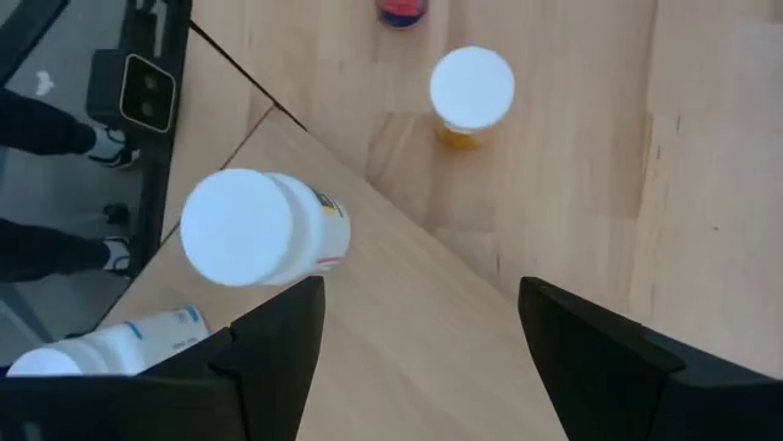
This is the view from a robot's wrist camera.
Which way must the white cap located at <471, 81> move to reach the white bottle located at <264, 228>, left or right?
left
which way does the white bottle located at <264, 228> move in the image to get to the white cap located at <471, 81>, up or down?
up
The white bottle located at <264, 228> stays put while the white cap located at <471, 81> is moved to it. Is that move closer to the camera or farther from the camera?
closer
